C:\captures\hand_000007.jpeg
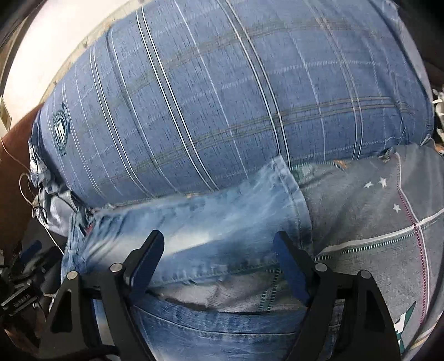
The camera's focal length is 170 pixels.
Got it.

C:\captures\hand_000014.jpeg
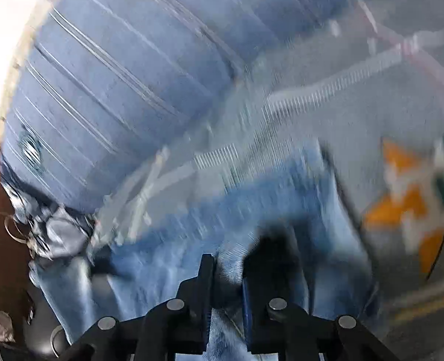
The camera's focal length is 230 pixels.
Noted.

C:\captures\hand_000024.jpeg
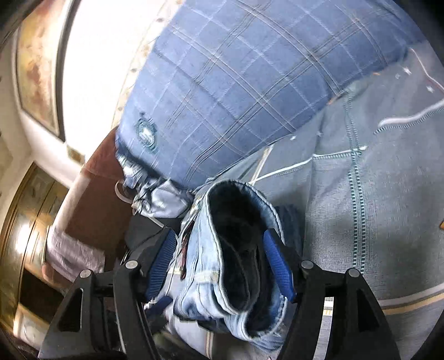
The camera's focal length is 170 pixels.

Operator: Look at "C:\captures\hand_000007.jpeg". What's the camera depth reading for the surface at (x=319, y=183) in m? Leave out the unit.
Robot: 0.235
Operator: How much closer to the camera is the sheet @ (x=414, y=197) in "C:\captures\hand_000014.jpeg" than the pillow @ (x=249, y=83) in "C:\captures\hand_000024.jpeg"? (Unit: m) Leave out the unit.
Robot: 0.203
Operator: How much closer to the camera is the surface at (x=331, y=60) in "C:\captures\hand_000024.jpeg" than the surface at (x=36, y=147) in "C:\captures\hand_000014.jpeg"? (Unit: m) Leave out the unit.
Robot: 0.274
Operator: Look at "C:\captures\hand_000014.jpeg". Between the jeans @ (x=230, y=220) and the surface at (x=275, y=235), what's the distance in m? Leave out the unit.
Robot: 0.053
